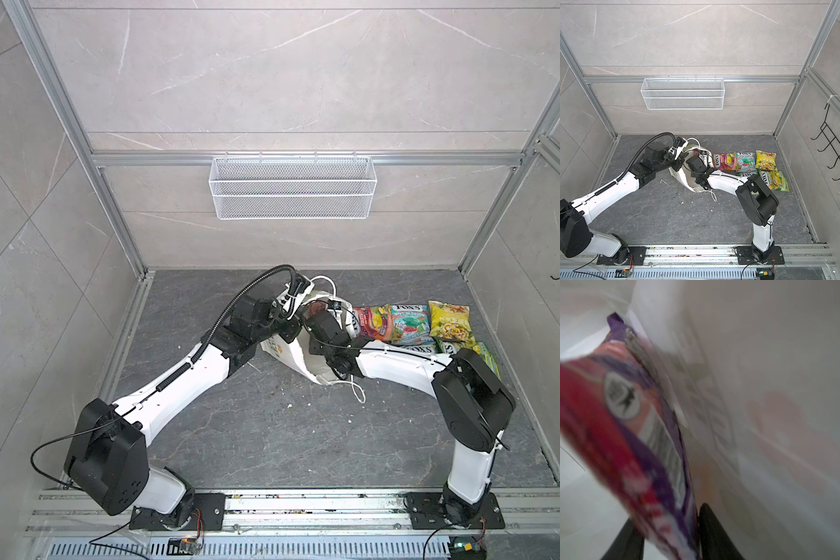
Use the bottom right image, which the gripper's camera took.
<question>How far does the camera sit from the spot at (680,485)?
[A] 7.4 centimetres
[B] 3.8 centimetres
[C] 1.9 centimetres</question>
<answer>A</answer>
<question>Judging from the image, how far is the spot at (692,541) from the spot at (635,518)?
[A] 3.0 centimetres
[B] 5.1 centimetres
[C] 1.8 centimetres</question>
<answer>A</answer>
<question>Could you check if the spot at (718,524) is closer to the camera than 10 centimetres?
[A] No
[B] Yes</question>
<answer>B</answer>
